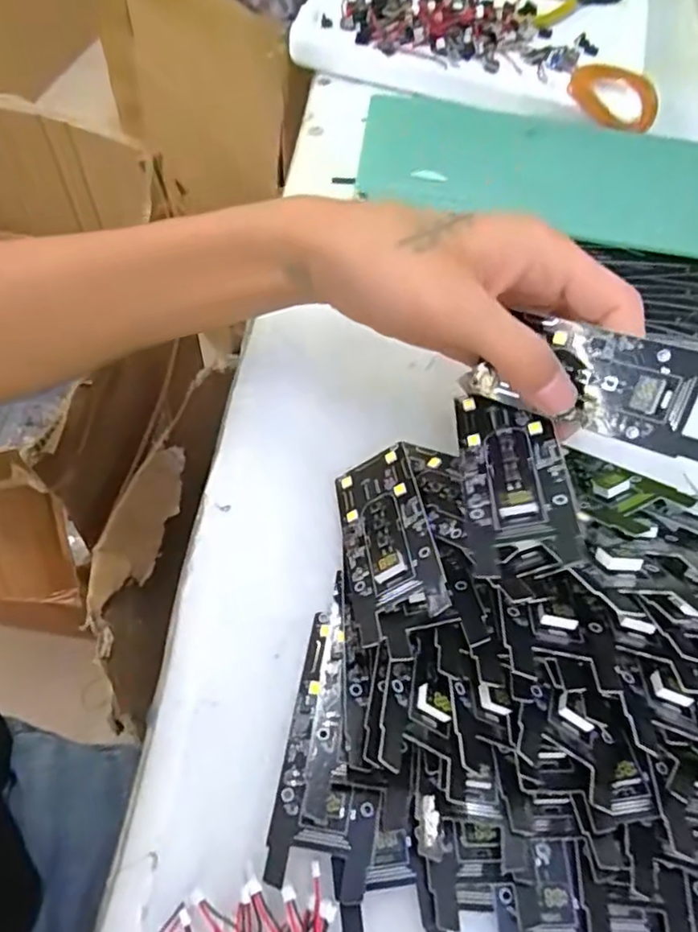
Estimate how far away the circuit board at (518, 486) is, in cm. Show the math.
Opposite edges: (469, 395), (499, 575)
Actual size ≈ 7.0 cm
Size in the image = √((499 − 469)² + (575 − 395)²) = 182 px
Focal length ≈ 630 px
Depth = focal length × actual size / size in the image = 630 × 7.0 / 182 = 24.2 cm
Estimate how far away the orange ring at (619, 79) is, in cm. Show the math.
Opposite edges: (567, 85), (657, 111)
Actual size ≈ 6.6 cm
Size in the image = √((657 − 567)² + (111 − 85)²) = 94 px
Depth = focal length × actual size / size in the image = 630 × 6.6 / 94 = 44.2 cm
